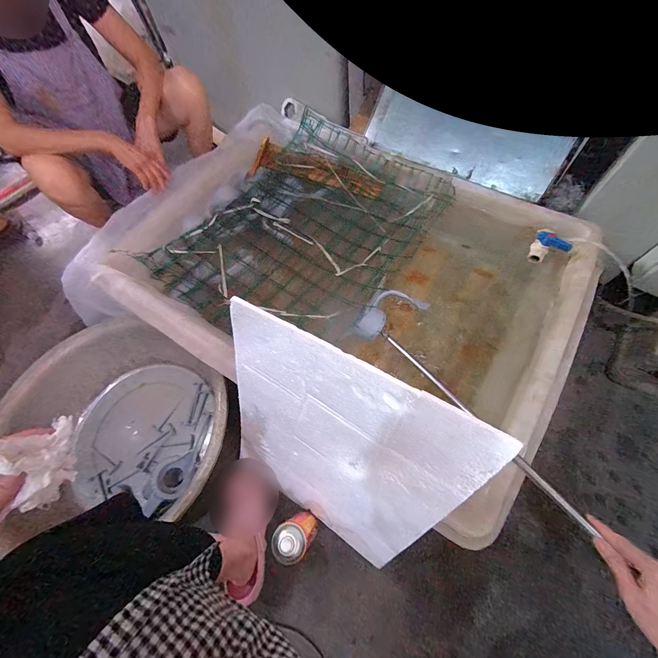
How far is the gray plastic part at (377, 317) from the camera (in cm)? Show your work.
Endpoints: (358, 335), (422, 301)
Real span ≈ 17.7 cm
Span in the image = √((422 − 358)² + (335 − 301)²) = 72 px
Focal length ≈ 300 px
Depth = focal length × real span / span in the image = 300 × 17.7 / 72 = 73.8 cm
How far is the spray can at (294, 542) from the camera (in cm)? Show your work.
Endpoints: (308, 511), (278, 562)
Real span ≈ 12.1 cm
Span in the image = √((308 − 278)² + (562 − 511)²) = 59 px
Depth = focal length × real span / span in the image = 300 × 12.1 / 59 = 61.5 cm
